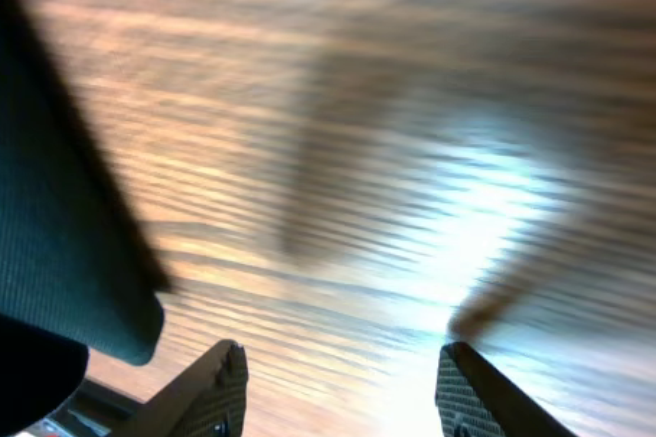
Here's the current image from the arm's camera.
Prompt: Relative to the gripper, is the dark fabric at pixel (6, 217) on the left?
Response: yes

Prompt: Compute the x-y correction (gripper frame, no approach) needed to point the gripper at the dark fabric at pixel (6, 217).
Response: 6.4 cm to the left / 3.0 cm up

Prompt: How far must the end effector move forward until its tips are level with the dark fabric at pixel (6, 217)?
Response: 0.7 cm

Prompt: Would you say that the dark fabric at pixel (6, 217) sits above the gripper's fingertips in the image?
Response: yes

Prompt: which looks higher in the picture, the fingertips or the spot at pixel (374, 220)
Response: the spot at pixel (374, 220)

